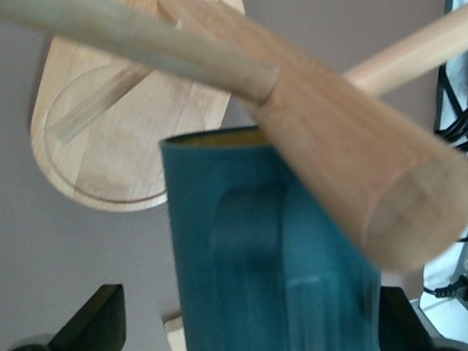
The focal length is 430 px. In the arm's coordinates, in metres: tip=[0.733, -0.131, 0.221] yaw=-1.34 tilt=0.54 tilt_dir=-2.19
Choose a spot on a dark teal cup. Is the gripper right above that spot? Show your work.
Dark teal cup: pixel (275, 300)
Spot straight below the gripper: (164, 112)
Gap right in the image: about -0.002 m
Gap up in the image: about 0.043 m, ignoring height (the point only appears below the landing spot because of the viewpoint)
Image right, in the arm's axes = (cos(yaw), sin(yaw)) = (cos(-1.34), sin(-1.34)) = (0.229, -0.973)
Image up, in the arm's axes = (-sin(yaw), cos(yaw)) = (0.973, 0.229)
Move = gap right * image right + gap up * image up = -0.002 * (0.229, -0.973) + 0.043 * (0.973, 0.229) = (0.041, 0.012) m
Target = tip + move = (0.733, -0.131) + (0.041, 0.012) = (0.774, -0.119) m
Distance to move = sqrt(0.041^2 + 0.012^2) = 0.043 m
Lined up (within 0.02 m)? 0.043 >= 0.02, so no
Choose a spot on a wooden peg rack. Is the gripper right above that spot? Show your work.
Wooden peg rack: pixel (353, 144)
Spot straight below the gripper: (164, 112)
Gap right in the image: about 0.006 m
Gap up in the image: about 0.096 m, ignoring height (the point only appears below the landing spot because of the viewpoint)
Image right, in the arm's axes = (cos(yaw), sin(yaw)) = (cos(-1.34), sin(-1.34)) = (0.229, -0.973)
Image up, in the arm's axes = (-sin(yaw), cos(yaw)) = (0.973, 0.229)
Move = gap right * image right + gap up * image up = 0.006 * (0.229, -0.973) + 0.096 * (0.973, 0.229) = (0.095, 0.016) m
Target = tip + move = (0.733, -0.131) + (0.095, 0.016) = (0.828, -0.115) m
Distance to move = sqrt(0.095^2 + 0.016^2) = 0.096 m
Lined up (within 0.02 m)? 0.096 >= 0.02, so no
